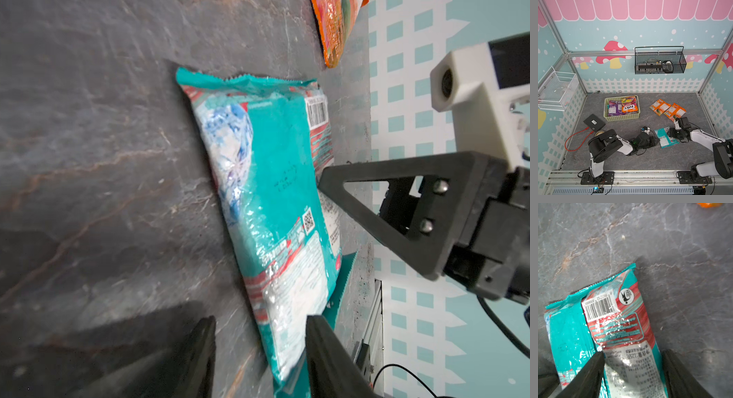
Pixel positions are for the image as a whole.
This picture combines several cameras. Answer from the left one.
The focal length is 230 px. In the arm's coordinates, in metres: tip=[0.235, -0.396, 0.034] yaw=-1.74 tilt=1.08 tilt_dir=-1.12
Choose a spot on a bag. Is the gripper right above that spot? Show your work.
Bag: at (268, 185)
Where the gripper would land: (221, 320)
Gap right in the picture: about 0.012 m
Gap up in the picture: about 0.058 m
Picture right, in the arm's axes = (cos(yaw), sin(yaw)) = (cos(-1.74), sin(-1.74)) = (-0.168, -0.986)
Picture up, in the arm's axes = (-sin(yaw), cos(yaw)) = (0.986, -0.168)
Move = gap right * picture right + gap up * picture up = 0.012 * (-0.168, -0.986) + 0.058 * (0.986, -0.168) = (0.055, -0.022) m
New position = tip + move = (0.235, -0.396) + (0.055, -0.022) = (0.290, -0.418) m
Distance to move = sqrt(0.055^2 + (-0.022)^2) = 0.059 m
Lined up (within 0.02 m)? 0.059 >= 0.02, so no
